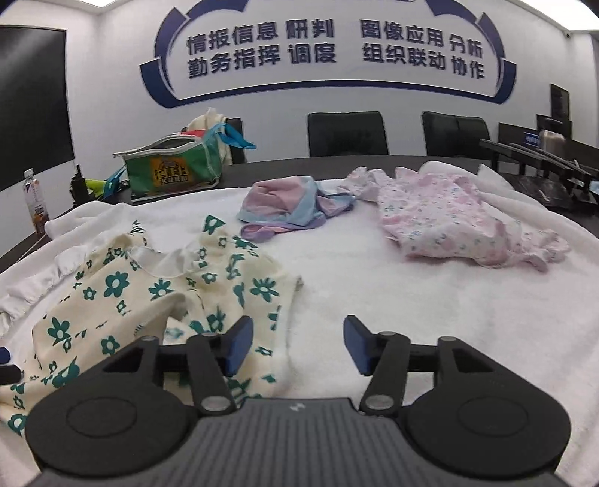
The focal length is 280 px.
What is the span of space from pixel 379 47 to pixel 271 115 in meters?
1.269

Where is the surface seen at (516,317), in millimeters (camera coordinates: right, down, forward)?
(212, 61, 209)

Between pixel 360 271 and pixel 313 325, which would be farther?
pixel 360 271

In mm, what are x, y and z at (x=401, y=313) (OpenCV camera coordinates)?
(92, 53, 242)

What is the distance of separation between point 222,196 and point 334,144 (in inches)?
46.40

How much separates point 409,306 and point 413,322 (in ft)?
0.073

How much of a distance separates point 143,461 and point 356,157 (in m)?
1.103

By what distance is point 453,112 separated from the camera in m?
2.296

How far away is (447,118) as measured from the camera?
1.390 metres

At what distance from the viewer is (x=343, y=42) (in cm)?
203.5

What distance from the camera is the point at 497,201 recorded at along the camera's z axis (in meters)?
0.424

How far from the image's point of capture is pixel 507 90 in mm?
2080

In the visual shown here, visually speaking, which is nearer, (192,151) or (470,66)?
(192,151)

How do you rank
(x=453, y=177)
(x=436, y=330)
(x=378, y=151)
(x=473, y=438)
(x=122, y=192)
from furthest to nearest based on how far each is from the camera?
(x=378, y=151), (x=122, y=192), (x=453, y=177), (x=436, y=330), (x=473, y=438)

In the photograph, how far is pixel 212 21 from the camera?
1.886 metres

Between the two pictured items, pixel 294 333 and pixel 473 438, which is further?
pixel 294 333

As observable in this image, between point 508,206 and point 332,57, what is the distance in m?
2.441

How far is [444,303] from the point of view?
0.245 m

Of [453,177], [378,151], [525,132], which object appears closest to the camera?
[453,177]

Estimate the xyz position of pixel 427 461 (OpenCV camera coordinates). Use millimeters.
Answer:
(25, 40, 40)

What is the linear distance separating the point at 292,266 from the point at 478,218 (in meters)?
0.251

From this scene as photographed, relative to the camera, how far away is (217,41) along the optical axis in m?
2.001

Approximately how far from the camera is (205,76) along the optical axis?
2.173 m
